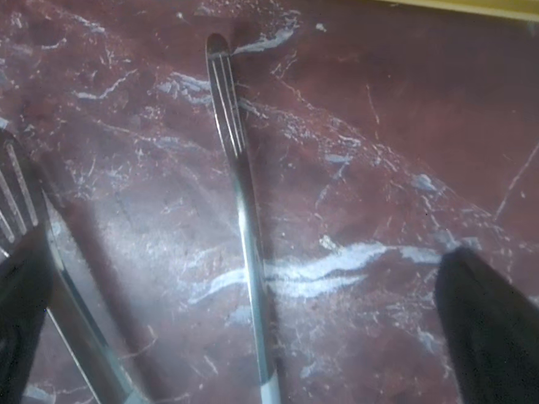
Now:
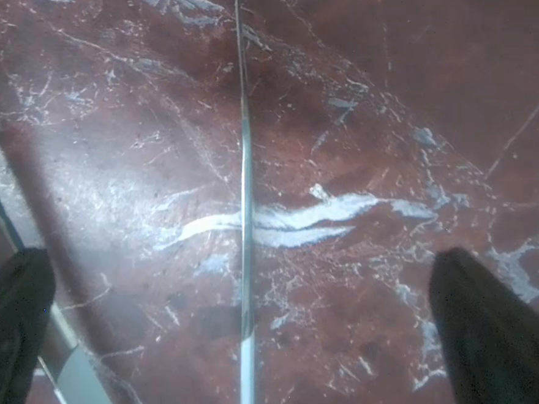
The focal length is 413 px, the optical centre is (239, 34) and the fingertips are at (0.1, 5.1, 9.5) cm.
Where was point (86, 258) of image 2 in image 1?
[134, 313]
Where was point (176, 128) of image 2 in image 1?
[196, 193]
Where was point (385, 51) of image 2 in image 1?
[371, 106]
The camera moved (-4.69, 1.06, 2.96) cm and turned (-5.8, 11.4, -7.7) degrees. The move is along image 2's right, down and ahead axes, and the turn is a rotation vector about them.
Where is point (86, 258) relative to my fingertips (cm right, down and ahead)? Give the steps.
In image 1: (134, 313)
Lens distortion: small
Corrected for the turn = (134, 313) rotated by (5.8, -11.4, 7.7) degrees = (15, 253)
Shift in x = 15 - 86 = -71 px
Pixels from centre = 15 - 239 = -224 px
Depth = (focal length × move right - pixels from centre × move ahead) / shift = (413 × (-4.69) - (-224) × 2.96) / (-71) = (-1936.97 - (-663.04)) / (-71) = -1273.93 / (-71) = 17.9 cm
Right of the camera ≈ -6.7 cm
Down from the camera ≈ 9.0 cm
Offset = (right, down, depth) - fingertips = (-6.7, 9.0, 17.9) - (0.1, 5.1, 9.5) = (-6.8, 3.9, 8.4) cm
Between the fingers? no
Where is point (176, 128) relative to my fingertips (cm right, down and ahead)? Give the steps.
In image 1: (196, 193)
Lens distortion: small
Corrected for the turn = (196, 193) rotated by (5.8, -11.4, 7.7) degrees = (94, 140)
Shift in x = 94 - 176 = -82 px
Pixels from centre = 94 - 239 = -145 px
Depth = (focal length × move right - pixels from centre × move ahead) / shift = (413 × (-4.69) - (-145) × 2.96) / (-82) = (-1936.97 - (-429.2)) / (-82) = -1507.77 / (-82) = 18.4 cm
Right of the camera ≈ -2.8 cm
Down from the camera ≈ 3.9 cm
Offset = (right, down, depth) - fingertips = (-2.8, 3.9, 18.4) - (0.1, 5.1, 9.5) = (-2.9, -1.2, 8.9) cm
Between the fingers? no
